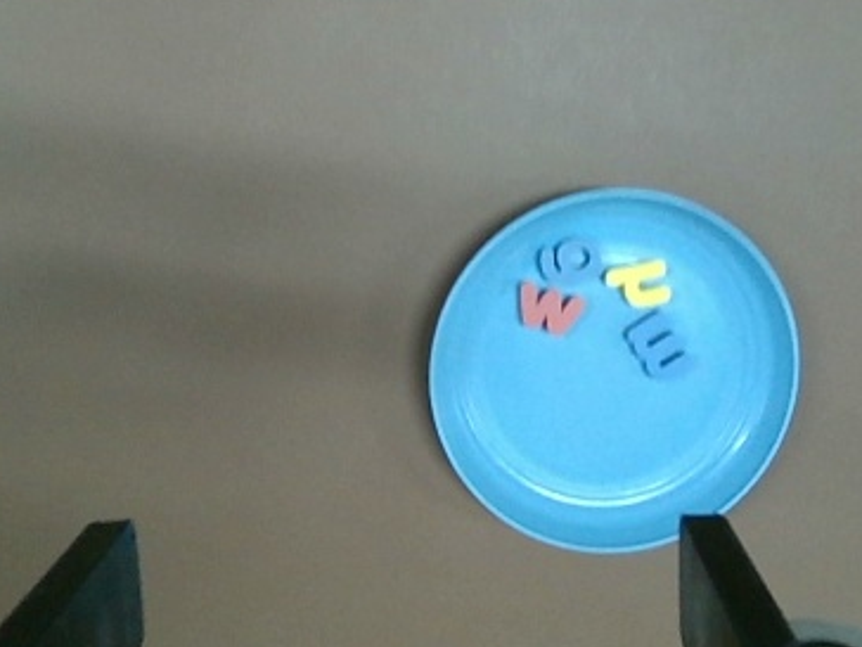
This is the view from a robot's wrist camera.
Operator: If the blue plate @ (616, 347) were pushed directly away from the centre of the photo, which way would it move in the image, right or left?
Robot: right
Operator: In a left-to-right scan of the image, is the blue plate @ (616, 347) met after or before the midpoint?
Robot: after
